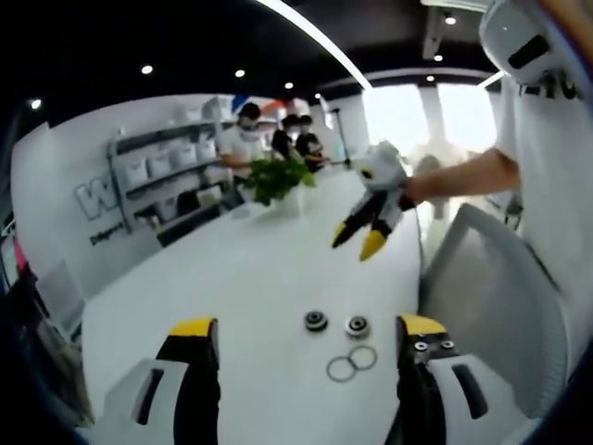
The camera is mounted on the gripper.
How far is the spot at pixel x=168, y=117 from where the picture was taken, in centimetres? Around 205.9 centimetres.
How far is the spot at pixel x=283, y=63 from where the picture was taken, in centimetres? Around 298.4 centimetres.
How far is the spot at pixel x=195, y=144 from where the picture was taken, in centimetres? Around 201.5 centimetres.
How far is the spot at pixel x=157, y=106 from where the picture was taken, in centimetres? Around 186.2 centimetres.
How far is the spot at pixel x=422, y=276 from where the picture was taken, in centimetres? Around 37.5 centimetres.
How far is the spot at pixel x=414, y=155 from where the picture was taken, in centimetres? Around 423.5 centimetres.
